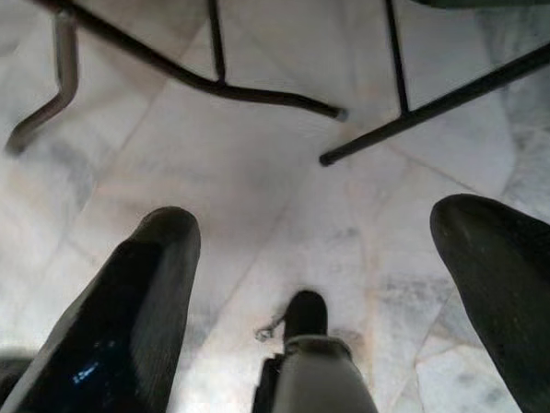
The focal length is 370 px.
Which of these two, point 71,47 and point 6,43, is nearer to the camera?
point 71,47

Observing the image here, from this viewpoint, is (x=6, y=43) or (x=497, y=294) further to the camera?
(x=6, y=43)

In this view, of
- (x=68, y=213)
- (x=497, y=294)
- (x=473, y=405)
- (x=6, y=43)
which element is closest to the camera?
(x=497, y=294)

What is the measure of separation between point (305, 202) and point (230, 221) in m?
0.135

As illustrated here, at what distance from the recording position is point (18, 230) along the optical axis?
67.6cm

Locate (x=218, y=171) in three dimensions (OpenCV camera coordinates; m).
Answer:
(-0.101, -0.063, 0.673)

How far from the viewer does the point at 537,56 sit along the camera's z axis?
374 millimetres

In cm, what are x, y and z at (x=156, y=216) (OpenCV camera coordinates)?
(-2.9, 0.2, 9.0)

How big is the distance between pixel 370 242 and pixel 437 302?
146 mm

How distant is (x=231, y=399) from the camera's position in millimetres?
620

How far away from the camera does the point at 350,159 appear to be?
0.670 metres

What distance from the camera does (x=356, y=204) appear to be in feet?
2.158

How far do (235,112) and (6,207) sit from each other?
45.5 centimetres

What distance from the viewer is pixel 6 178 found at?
690 millimetres

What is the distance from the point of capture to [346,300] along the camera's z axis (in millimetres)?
634

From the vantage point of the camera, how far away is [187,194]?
67.0 cm

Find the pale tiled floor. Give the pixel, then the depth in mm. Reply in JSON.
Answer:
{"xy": [251, 174], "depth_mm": 670}

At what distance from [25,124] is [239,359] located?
0.516 metres
